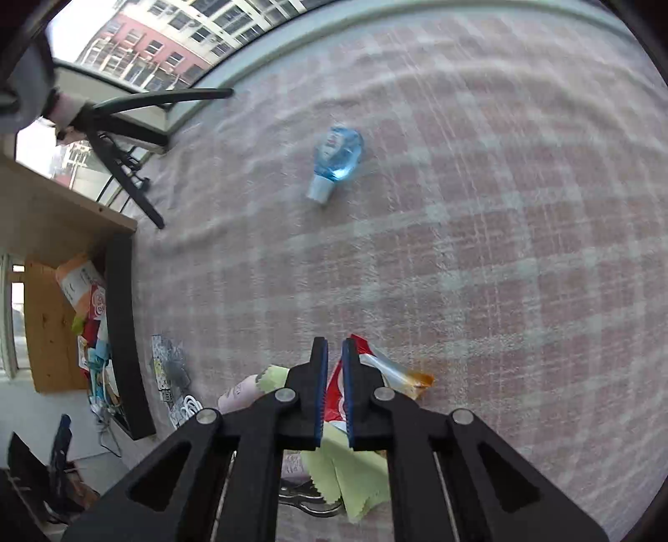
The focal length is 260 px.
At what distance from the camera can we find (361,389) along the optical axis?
8.3 cm

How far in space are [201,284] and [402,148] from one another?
0.27m

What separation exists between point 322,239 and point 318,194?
0.04 metres

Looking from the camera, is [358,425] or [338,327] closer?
[358,425]

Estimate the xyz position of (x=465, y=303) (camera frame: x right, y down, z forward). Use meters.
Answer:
(0.094, 0.018, 0.169)

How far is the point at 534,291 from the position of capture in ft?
0.48

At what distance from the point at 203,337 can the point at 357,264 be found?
216 millimetres

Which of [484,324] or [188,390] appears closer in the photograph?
[484,324]

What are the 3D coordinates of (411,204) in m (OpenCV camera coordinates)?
(0.060, -0.058, 0.189)

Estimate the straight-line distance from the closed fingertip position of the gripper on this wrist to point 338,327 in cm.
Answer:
8.1

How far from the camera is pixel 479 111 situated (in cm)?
16.4

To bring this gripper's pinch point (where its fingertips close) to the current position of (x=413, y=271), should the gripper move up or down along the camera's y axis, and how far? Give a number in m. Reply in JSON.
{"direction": "up", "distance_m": 0.042}

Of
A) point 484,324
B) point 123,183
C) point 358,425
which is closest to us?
point 358,425

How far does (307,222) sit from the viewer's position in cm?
22.8

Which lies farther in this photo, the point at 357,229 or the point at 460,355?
the point at 357,229

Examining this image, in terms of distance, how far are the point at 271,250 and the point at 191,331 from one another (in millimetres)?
166

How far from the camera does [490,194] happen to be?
0.16 metres

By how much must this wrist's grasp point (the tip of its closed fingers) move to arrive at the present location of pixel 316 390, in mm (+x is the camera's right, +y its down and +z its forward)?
(-8, 2, -46)

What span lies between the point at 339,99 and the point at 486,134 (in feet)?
0.50

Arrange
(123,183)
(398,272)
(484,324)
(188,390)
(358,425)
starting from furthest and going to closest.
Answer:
(188,390), (123,183), (398,272), (484,324), (358,425)

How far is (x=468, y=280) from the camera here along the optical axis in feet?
0.55

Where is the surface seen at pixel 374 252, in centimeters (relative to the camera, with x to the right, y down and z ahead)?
(3.1, -2.1, 20.0)

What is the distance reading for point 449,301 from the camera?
174 mm

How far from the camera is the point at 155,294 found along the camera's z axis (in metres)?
0.34

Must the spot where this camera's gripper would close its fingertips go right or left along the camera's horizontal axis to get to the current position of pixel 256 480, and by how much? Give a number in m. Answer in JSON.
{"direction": "left", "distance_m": 0.019}

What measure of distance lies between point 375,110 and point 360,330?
0.664 feet

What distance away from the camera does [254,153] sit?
265mm
